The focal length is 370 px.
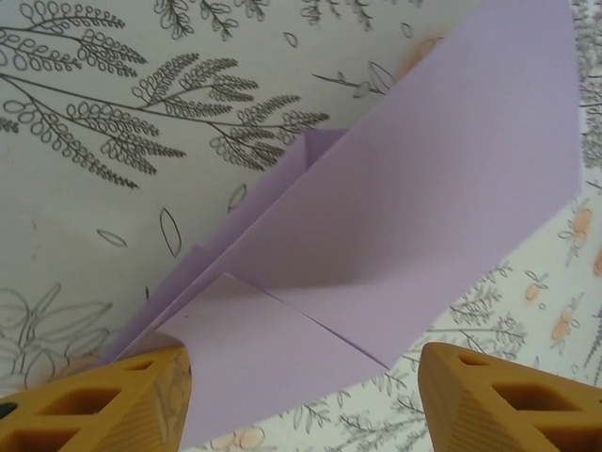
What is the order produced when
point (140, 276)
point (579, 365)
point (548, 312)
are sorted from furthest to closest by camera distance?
point (579, 365), point (548, 312), point (140, 276)

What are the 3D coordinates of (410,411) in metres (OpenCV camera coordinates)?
(0.049, 0.081, 0.160)

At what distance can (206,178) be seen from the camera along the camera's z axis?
0.315 feet

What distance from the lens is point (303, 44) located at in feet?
0.319

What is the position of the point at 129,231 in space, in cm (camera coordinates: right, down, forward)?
(-4.2, 0.1, 9.2)

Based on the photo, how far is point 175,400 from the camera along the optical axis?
3.33 inches

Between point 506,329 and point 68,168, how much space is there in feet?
0.612

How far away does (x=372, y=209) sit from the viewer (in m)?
0.117

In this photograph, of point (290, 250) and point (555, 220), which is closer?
point (290, 250)

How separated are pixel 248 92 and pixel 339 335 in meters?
0.083

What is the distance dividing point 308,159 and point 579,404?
80 millimetres

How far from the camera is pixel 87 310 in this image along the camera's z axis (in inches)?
3.64

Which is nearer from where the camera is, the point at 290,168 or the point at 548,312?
the point at 290,168

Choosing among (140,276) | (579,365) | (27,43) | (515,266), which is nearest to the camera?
(27,43)

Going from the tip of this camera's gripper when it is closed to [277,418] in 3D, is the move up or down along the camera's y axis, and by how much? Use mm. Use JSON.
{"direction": "down", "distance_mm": 32}

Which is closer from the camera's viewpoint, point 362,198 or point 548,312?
point 362,198

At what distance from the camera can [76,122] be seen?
8.1cm

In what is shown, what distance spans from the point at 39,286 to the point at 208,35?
0.235ft

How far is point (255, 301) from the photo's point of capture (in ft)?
0.357

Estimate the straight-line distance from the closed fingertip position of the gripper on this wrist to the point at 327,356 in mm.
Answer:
38

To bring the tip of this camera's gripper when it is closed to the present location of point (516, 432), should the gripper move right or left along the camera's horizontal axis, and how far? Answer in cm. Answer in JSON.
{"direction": "right", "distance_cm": 3.1}

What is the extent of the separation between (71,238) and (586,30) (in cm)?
19.0

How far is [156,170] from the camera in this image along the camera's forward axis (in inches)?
3.57

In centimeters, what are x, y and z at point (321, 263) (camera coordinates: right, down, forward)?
(0.7, 1.1, 11.5)

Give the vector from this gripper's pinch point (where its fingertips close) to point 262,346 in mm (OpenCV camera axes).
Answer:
(-12, 2, 21)

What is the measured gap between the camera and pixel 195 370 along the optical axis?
10.8 centimetres
